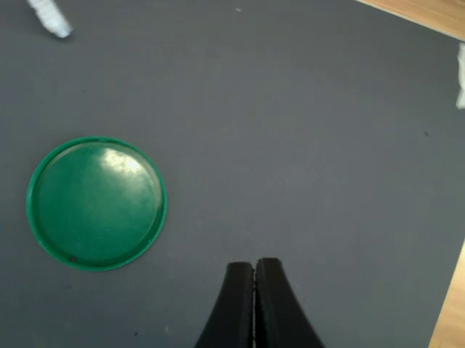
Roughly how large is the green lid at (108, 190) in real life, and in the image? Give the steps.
Physical size ≈ 8.4 cm
Endpoints: (47, 251), (144, 155)
Apparent size = √((144 - 47)² + (251 - 155)²) = 136 px
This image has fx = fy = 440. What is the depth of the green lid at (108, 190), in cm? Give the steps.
Distance from the camera = focal length · physical size / apparent size = 440 · 8.4 / 136 = 27.2 cm
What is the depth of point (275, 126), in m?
0.300
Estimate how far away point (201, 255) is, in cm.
29.0
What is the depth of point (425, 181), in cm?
30.4
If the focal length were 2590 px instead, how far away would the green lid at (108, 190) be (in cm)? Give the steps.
Distance from the camera = focal length · physical size / apparent size = 2590 · 8.4 / 136 = 160.0 cm
